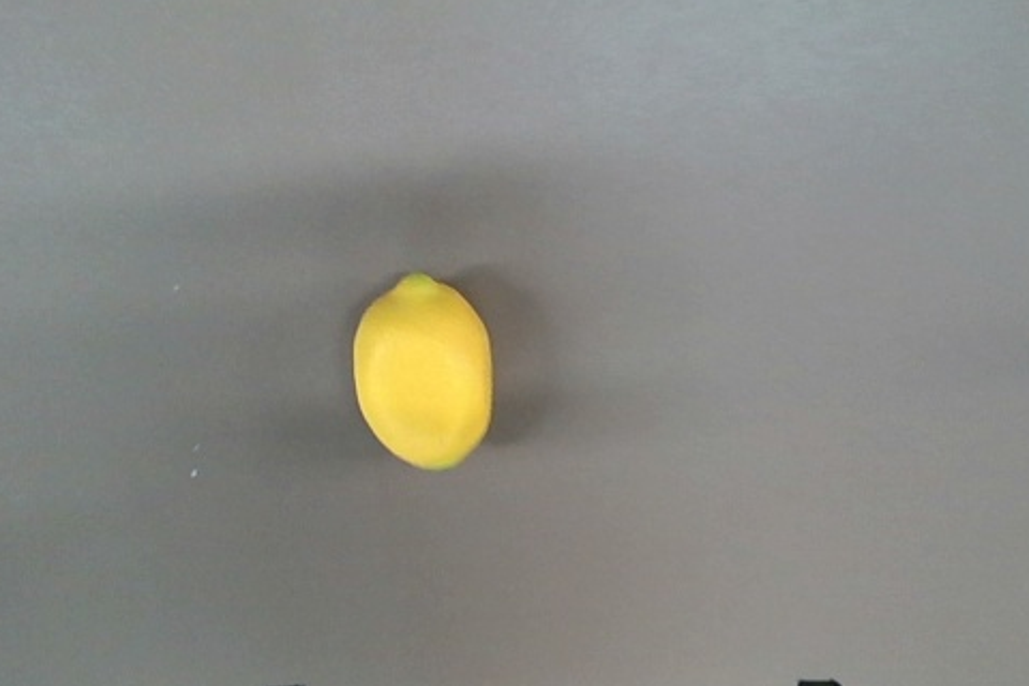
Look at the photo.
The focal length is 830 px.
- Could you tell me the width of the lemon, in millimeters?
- 62 millimetres
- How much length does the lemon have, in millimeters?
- 91 millimetres
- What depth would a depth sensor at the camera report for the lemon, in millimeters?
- 365 millimetres
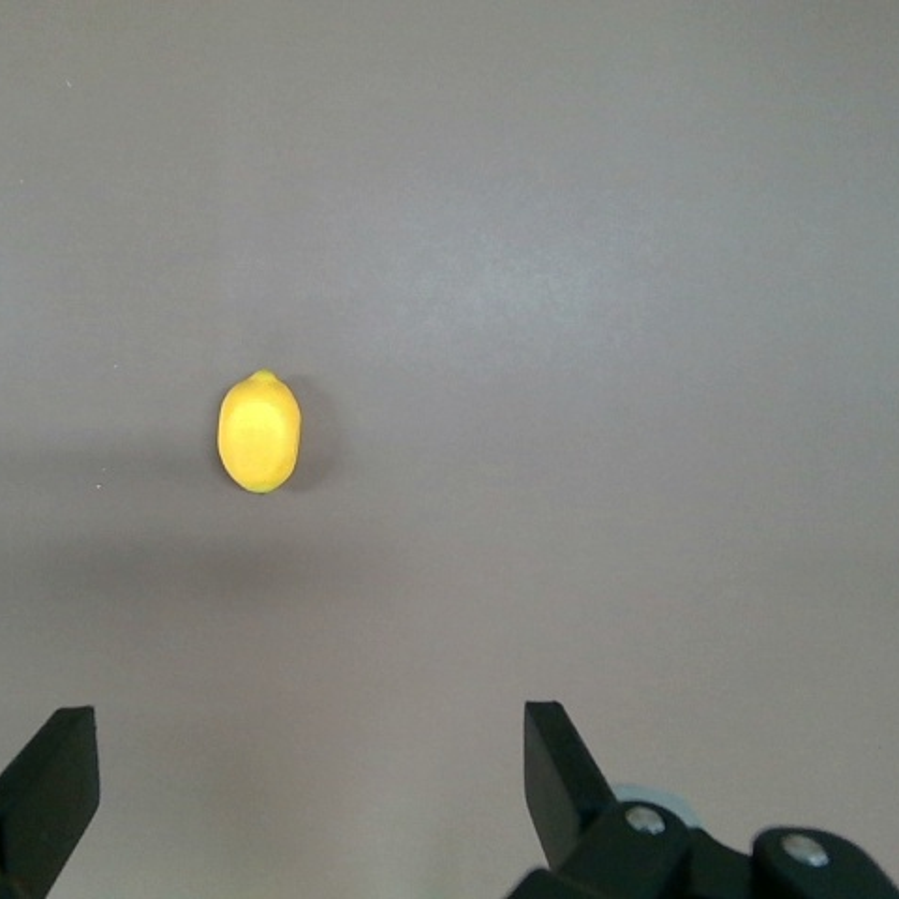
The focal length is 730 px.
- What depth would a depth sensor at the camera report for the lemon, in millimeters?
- 531 millimetres
